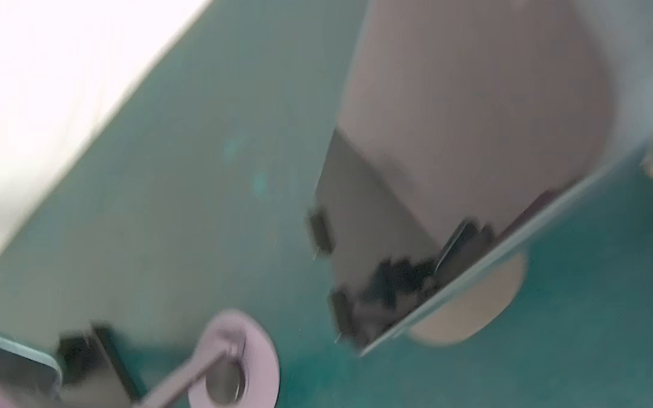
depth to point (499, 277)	19 cm
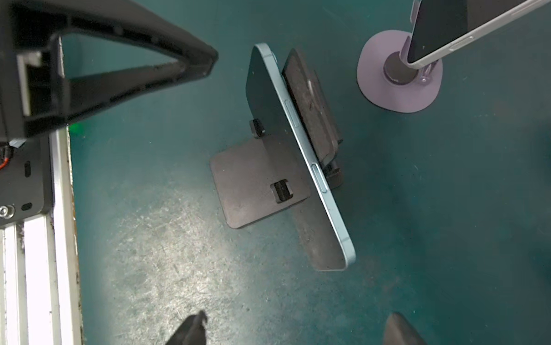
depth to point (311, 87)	17 cm
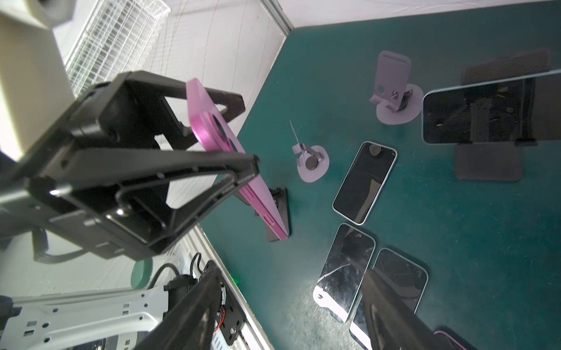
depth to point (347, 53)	52 cm
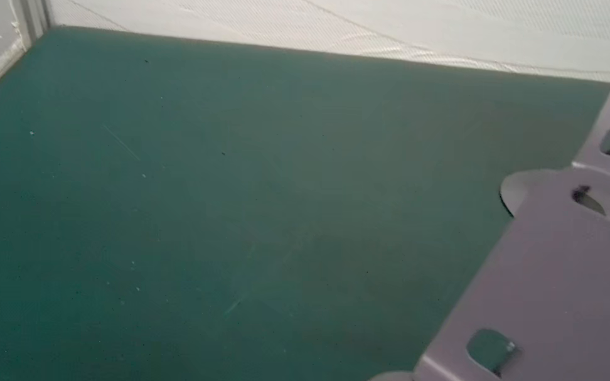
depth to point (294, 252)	27 cm
